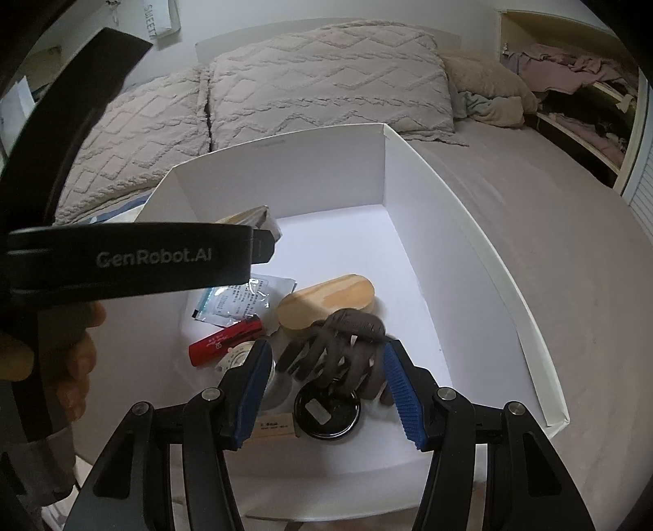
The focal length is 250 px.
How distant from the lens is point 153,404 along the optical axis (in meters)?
0.16

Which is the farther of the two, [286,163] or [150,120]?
[150,120]

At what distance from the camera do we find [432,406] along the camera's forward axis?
0.231 feet

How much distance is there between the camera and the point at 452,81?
1.833 ft

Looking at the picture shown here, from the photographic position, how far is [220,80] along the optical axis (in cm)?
47.6

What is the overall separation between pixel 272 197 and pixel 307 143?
83 millimetres

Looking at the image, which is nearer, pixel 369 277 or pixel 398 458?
pixel 398 458

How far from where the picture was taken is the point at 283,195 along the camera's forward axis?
297 mm

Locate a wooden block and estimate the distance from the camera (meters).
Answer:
[327, 295], 0.214 meters

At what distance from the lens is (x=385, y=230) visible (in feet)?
0.96

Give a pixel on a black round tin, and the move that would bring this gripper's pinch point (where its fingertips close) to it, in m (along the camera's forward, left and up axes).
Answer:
[327, 412], offset (0.029, 0.002, -0.054)

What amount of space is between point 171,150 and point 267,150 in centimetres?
45.2

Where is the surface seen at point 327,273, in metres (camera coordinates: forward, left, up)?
(0.260, 0.001, 0.008)

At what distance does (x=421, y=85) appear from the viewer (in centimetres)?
47.2

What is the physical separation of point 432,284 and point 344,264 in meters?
0.10

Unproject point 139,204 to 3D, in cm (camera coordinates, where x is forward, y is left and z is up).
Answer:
(40.5, 40.1, 16.3)

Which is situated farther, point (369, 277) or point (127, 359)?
point (369, 277)

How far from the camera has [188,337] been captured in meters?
0.22

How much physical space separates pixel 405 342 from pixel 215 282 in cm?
17.5
